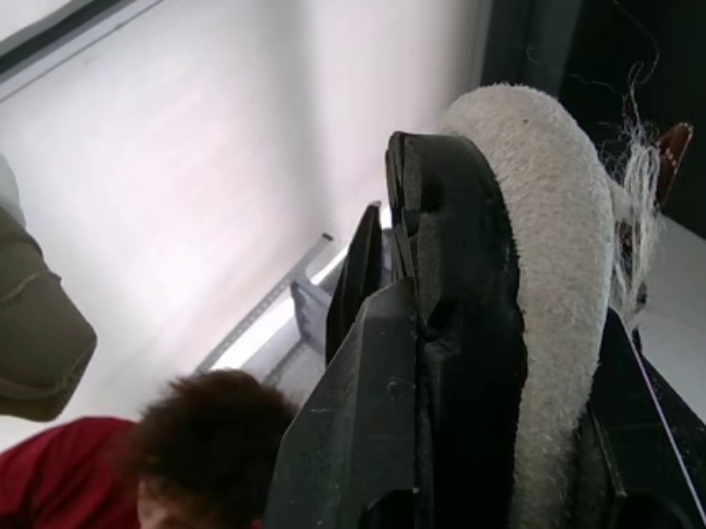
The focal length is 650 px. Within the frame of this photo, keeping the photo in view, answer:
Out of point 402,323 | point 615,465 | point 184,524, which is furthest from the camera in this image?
point 184,524

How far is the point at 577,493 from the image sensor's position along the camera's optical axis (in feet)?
0.211

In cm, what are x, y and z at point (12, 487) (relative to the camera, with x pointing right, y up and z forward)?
(-48.3, -31.6, 96.2)

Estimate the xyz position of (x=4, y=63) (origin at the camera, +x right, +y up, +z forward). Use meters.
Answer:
(-0.542, 0.315, 1.034)

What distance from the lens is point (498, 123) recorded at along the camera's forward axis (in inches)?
3.32

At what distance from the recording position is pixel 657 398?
0.066 m

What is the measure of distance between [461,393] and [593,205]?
0.086 ft

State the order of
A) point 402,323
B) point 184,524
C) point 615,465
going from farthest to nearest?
point 184,524
point 402,323
point 615,465

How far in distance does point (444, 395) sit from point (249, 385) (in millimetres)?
852

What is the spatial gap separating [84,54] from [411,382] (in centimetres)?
120.8

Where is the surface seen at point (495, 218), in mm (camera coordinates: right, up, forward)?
(17, 5, 76)

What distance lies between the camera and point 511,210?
2.97 inches

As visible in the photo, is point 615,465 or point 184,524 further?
point 184,524

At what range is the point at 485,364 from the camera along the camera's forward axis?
67 mm

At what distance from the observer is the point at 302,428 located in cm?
6.7

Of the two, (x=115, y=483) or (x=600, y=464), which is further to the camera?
(x=115, y=483)

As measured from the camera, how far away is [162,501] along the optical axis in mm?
859

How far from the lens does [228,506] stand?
33.47 inches

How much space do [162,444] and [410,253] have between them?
2.742 feet

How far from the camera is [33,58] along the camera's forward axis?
3.457 feet

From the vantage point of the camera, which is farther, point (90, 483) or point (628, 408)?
point (90, 483)

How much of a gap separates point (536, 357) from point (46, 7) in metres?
1.159
